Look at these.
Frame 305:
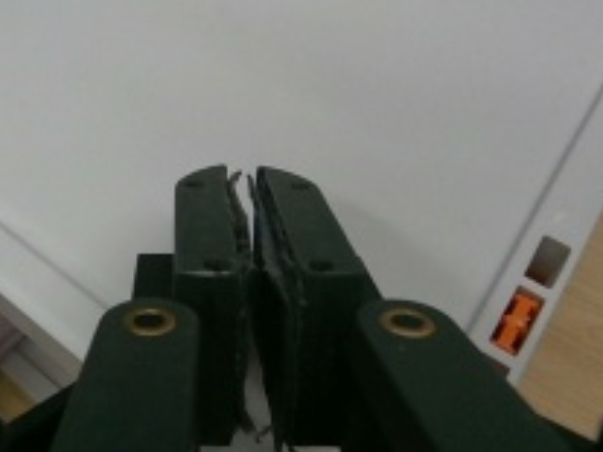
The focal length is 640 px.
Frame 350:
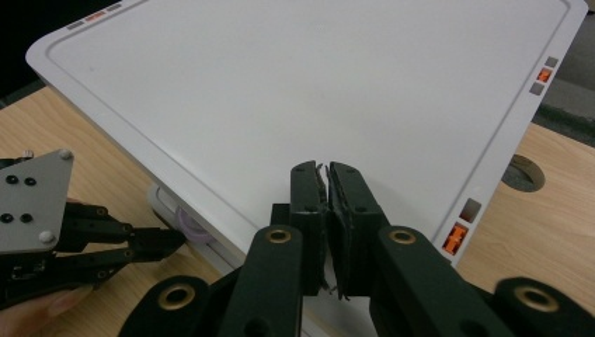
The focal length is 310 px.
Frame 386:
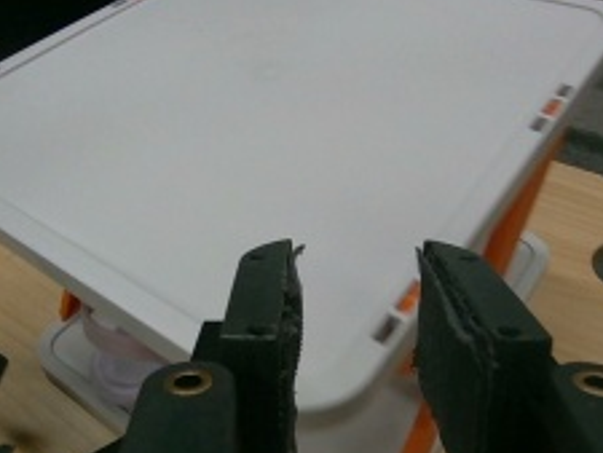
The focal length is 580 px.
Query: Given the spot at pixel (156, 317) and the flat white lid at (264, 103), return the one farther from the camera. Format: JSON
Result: {"answer": "flat white lid at (264, 103)"}
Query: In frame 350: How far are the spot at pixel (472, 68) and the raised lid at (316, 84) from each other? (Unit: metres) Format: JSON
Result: {"answer_m": 0.078}
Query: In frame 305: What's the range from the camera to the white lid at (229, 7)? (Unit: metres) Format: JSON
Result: {"answer_m": 0.144}
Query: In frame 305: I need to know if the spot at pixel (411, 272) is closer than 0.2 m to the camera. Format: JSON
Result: {"answer": true}
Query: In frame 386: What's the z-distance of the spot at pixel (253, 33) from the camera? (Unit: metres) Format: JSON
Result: {"answer_m": 0.289}
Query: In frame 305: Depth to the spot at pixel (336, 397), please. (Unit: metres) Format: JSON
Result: {"answer_m": 0.078}
